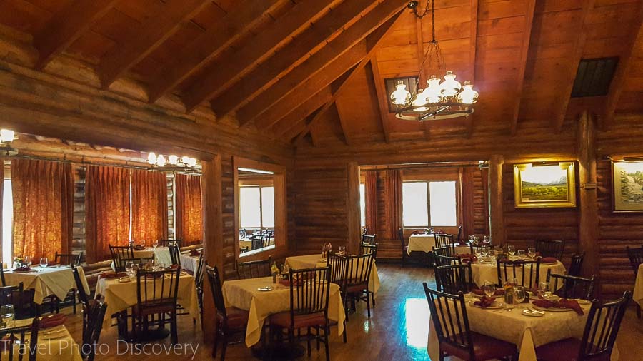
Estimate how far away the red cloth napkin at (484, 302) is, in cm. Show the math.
Endpoints: (474, 301), (493, 304)
Physical size ≈ 17.8 cm
Apparent size = √((493 − 474)² + (304 − 301)²) = 19 px
Focal length ≈ 440 px
Depth = focal length × physical size / apparent size = 440 × 17.8 / 19 = 412.2 cm
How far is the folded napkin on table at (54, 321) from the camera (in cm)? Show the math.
Endpoints: (39, 323), (66, 317)
Physical size ≈ 22.8 cm
Apparent size = √((66 − 39)² + (323 − 317)²) = 28 px
Depth = focal length × physical size / apparent size = 440 × 22.8 / 28 = 358.3 cm
